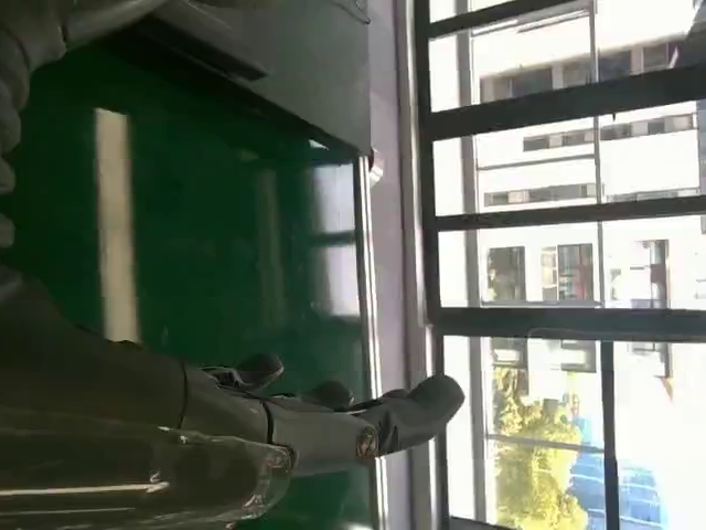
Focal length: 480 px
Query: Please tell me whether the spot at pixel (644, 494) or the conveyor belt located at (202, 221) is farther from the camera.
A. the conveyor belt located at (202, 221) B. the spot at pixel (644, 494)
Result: B.
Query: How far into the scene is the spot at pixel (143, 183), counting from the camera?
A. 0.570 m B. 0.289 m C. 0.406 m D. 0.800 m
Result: C.
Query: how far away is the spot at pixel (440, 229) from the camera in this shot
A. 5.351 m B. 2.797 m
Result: B.
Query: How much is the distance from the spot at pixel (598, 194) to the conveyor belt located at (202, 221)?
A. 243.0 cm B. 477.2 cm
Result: A.
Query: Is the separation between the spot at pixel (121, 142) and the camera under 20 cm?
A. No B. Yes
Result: A.
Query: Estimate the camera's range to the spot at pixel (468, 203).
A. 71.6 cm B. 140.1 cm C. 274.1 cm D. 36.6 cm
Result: C.
